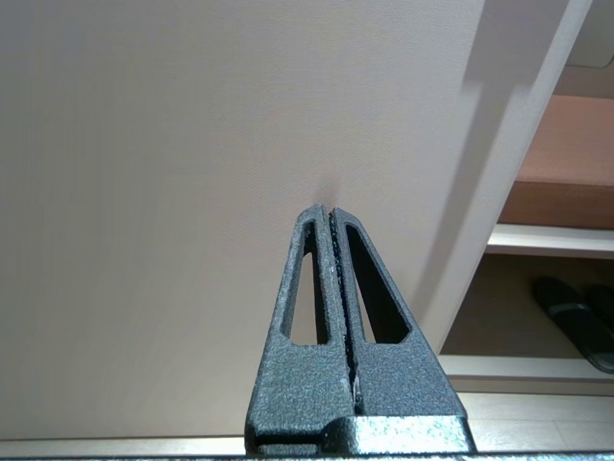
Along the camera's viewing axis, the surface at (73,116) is 40.5 cm out.
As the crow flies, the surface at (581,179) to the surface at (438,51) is 40.7 cm.
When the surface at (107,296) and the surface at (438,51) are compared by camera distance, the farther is the surface at (107,296).
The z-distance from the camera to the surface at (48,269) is 51.3 cm.
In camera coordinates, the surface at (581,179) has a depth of 66.1 cm.
